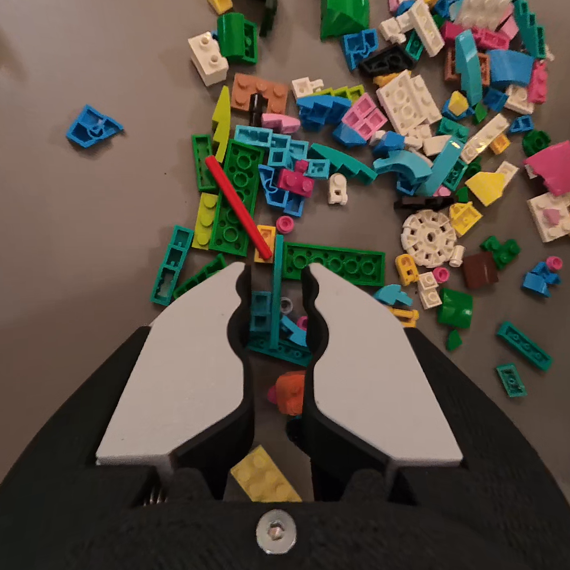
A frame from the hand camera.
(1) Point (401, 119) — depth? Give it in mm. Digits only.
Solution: 170
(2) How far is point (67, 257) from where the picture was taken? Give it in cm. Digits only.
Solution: 13.7
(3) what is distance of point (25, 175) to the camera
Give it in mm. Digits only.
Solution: 136
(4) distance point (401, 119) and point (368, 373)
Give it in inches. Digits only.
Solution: 5.5
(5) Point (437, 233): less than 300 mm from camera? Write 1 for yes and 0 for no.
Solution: 1
